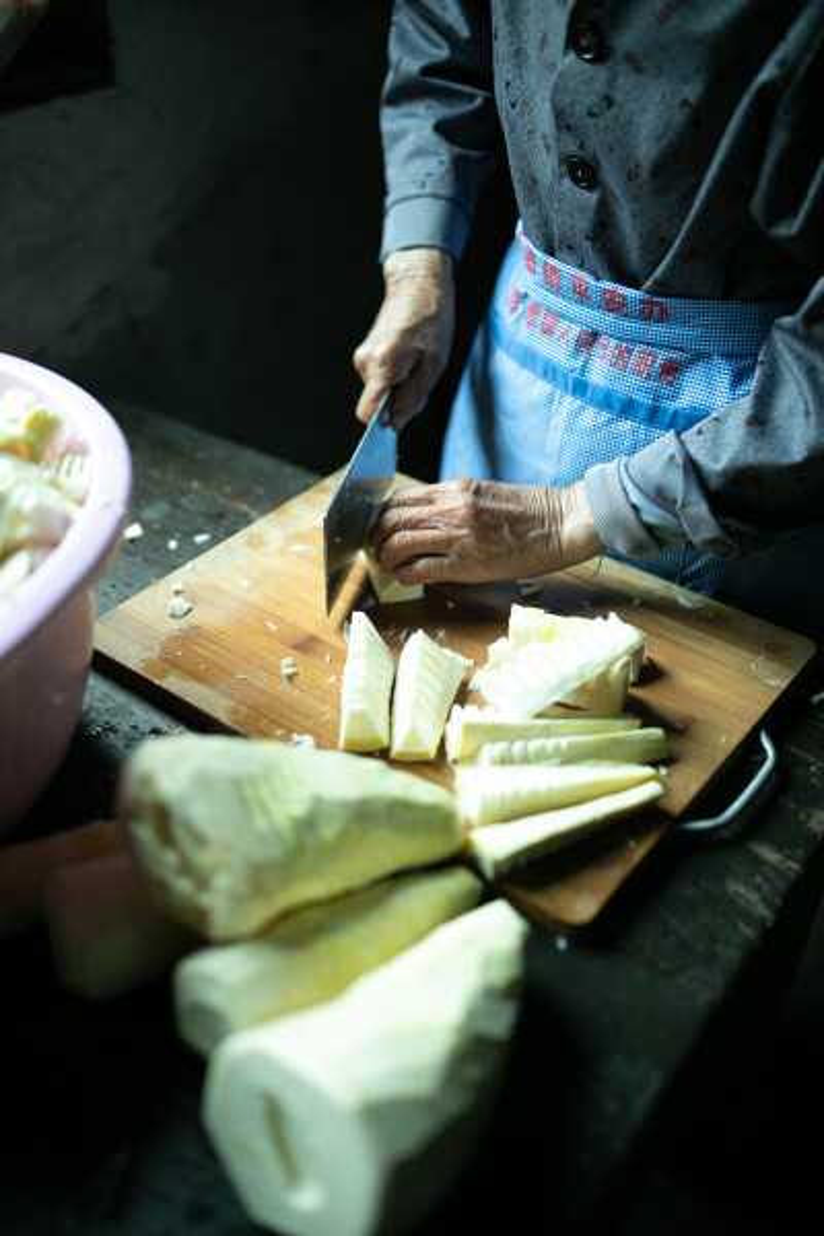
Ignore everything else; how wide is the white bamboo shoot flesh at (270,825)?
9.0 centimetres
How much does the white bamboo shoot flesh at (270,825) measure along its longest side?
17.0 centimetres
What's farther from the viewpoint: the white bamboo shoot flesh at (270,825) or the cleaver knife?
the cleaver knife
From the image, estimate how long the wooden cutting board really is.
45.1 centimetres
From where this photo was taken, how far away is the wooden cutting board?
107.2 centimetres
